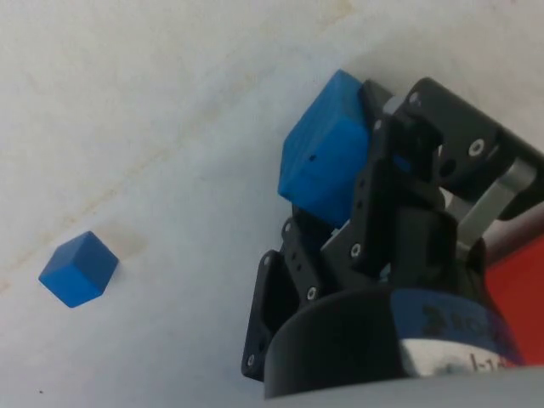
- Which is the closer of the two, point (26, 103) or the block at (318, 157)?
= block at (318, 157)
- Compute the norm of the vector from point (246, 92) to the block at (318, 157). In m, please.
= 0.062
- is point (188, 369) behind point (246, 92) depth-wise
Answer yes or no.
= yes
- Quick check: how far is point (26, 103) from point (30, 70) in m?
= 0.019
- Camera-to-point (511, 240) range in m?
= 0.294
